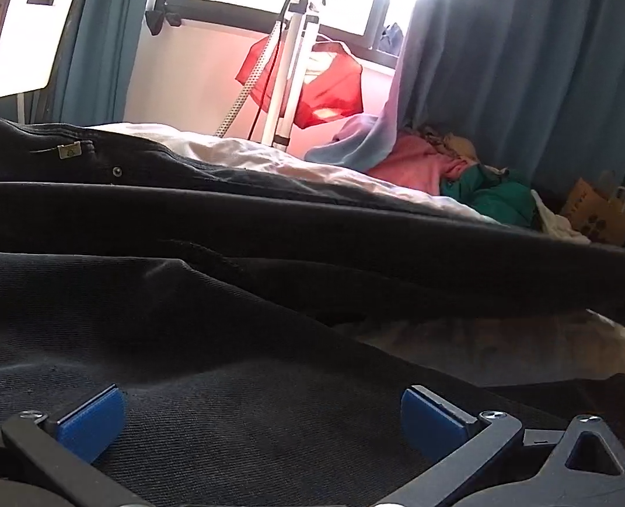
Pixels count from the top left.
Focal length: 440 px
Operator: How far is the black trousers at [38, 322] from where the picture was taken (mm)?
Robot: The depth is 172 mm.
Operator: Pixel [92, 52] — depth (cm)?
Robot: About 139.2 cm from the camera.
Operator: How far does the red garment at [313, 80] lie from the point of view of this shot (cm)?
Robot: 128.6 cm from the camera.
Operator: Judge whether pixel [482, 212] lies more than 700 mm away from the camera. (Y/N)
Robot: Y
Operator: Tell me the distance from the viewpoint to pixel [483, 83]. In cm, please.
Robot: The camera is 153.1 cm from pixel [483, 83].
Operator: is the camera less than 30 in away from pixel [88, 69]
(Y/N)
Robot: N
